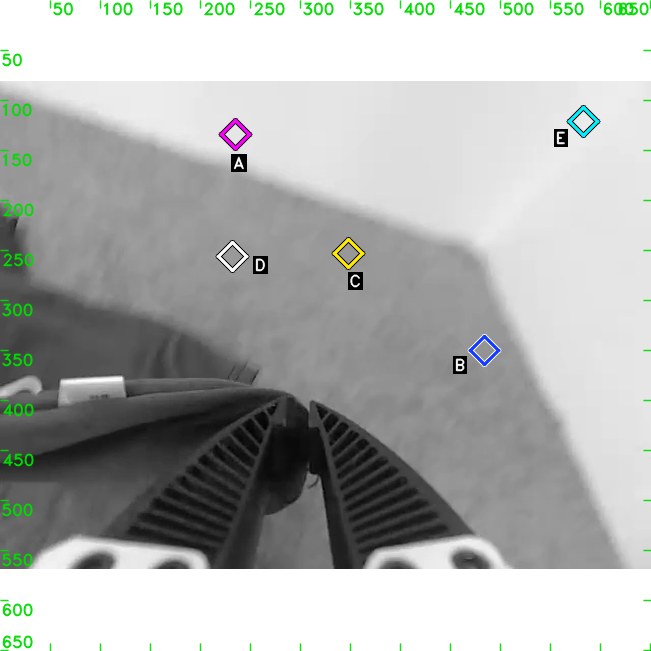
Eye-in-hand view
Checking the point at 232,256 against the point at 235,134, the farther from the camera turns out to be the point at 235,134.
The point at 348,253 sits 0.529 m from the camera.
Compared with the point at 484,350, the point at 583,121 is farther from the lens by 0.082 m.
